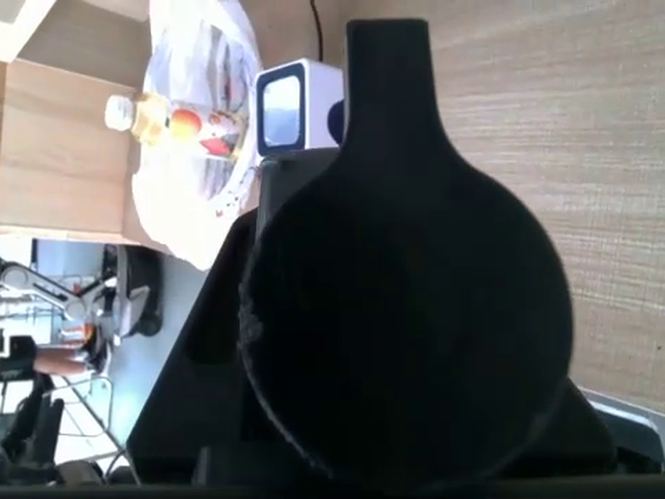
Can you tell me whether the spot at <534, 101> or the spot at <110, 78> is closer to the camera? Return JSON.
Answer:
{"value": "spot at <534, 101>"}
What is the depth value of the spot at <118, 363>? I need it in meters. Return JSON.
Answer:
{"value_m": 3.047}
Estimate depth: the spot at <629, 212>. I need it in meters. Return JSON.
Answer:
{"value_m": 0.307}
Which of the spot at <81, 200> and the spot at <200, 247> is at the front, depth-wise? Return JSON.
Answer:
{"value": "spot at <200, 247>"}
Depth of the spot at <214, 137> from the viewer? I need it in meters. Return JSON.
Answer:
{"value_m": 0.602}
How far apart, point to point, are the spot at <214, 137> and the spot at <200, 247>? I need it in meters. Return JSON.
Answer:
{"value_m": 0.155}
